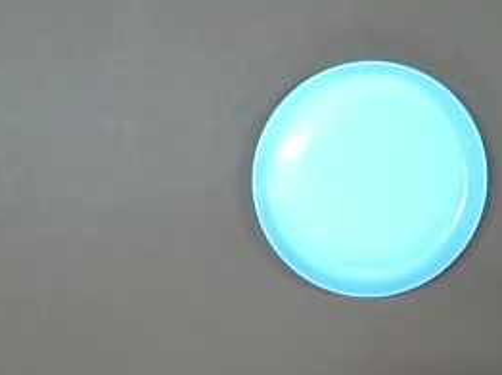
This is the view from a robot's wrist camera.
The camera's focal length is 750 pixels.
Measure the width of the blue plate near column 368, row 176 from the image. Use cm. Something like 18.7 centimetres.
